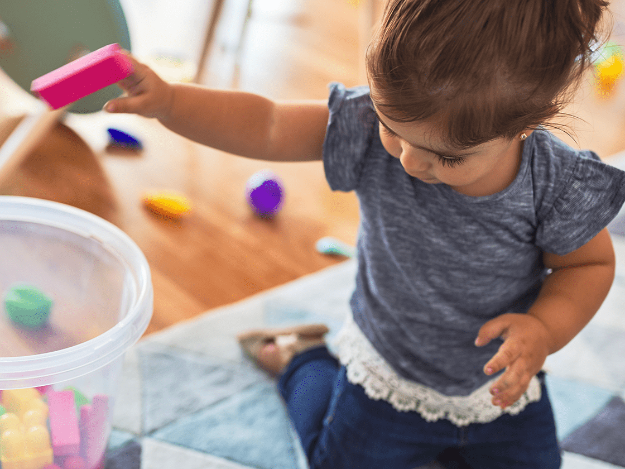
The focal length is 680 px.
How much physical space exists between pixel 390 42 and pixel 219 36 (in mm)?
1211

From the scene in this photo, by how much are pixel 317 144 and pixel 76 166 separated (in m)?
0.59

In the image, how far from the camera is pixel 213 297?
927 millimetres

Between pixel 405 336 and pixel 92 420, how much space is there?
1.06 ft

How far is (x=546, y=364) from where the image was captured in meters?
0.91

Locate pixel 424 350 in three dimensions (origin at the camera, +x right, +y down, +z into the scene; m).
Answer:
(0.12, 0.12, 0.71)

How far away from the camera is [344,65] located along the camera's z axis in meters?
1.66

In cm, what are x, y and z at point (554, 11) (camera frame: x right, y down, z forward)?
(16, -14, 45)

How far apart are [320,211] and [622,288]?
1.63 ft

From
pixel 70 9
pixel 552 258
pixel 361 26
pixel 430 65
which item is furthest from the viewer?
pixel 361 26

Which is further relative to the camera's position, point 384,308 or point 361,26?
point 361,26

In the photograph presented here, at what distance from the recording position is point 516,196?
62 centimetres

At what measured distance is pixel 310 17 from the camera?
1.89m

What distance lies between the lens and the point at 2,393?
59 centimetres

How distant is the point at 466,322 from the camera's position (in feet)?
2.28

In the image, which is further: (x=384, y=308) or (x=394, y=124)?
(x=384, y=308)

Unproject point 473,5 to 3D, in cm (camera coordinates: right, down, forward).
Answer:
(10, -15, 44)

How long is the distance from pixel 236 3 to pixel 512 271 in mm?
1352

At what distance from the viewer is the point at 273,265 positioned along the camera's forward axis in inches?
39.9

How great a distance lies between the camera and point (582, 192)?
62cm

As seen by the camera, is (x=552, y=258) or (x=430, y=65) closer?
(x=430, y=65)

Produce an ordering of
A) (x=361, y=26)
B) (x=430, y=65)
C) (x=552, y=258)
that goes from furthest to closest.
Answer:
(x=361, y=26)
(x=552, y=258)
(x=430, y=65)

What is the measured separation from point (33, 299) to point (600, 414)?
2.31 ft
